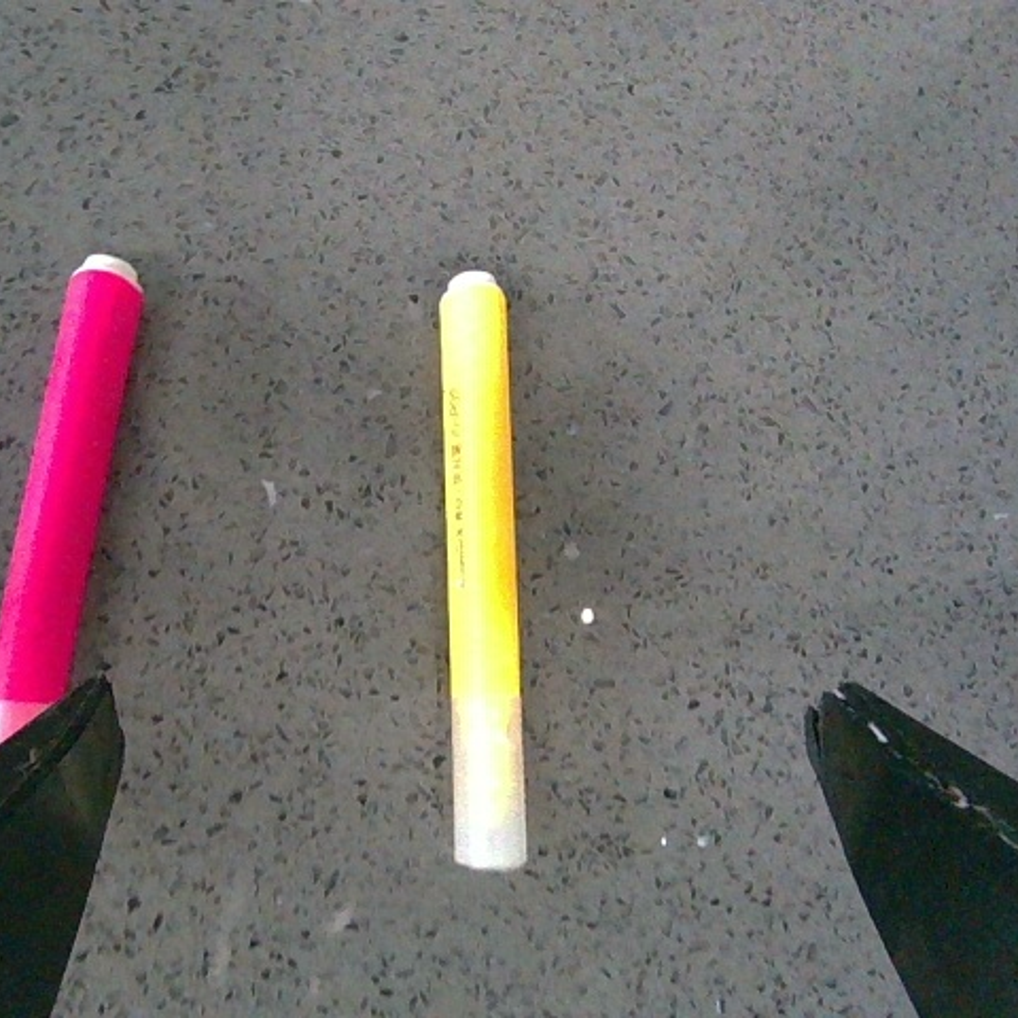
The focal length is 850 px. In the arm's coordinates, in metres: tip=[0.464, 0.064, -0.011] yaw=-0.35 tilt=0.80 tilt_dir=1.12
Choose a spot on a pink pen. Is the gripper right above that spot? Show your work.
Pink pen: at (83, 393)
Spot straight below the gripper: (379, 727)
Gap right in the picture ≈ -0.064 m
Gap up in the picture ≈ 0.066 m
Picture right, in the arm's axes = (cos(yaw), sin(yaw)) = (cos(-0.35), sin(-0.35)) = (0.939, -0.343)
Picture up, in the arm's axes = (-sin(yaw), cos(yaw)) = (0.343, 0.939)
Move = gap right × picture right + gap up × picture up = -0.064 × (0.939, -0.343) + 0.066 × (0.343, 0.939) = (-0.037, 0.084) m
New position = tip + move = (0.464, 0.064) + (-0.037, 0.084) = (0.427, 0.148) m
Length of the move = √((-0.037)² + 0.084²) = 0.092 m
Lined up (within 0.02 m)? 0.092 ≥ 0.02, so no
